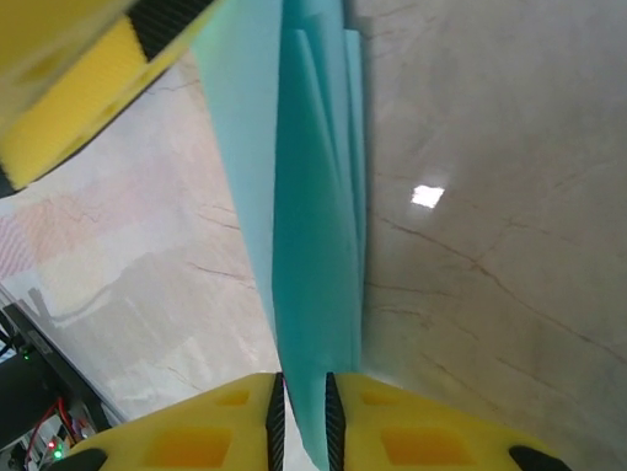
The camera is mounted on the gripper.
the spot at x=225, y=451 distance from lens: 7 centimetres.
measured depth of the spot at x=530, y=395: 8 centimetres.
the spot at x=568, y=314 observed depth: 7 centimetres.
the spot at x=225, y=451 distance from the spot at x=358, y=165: 5 centimetres.
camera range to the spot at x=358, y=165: 8 centimetres.
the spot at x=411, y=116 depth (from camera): 7 centimetres.
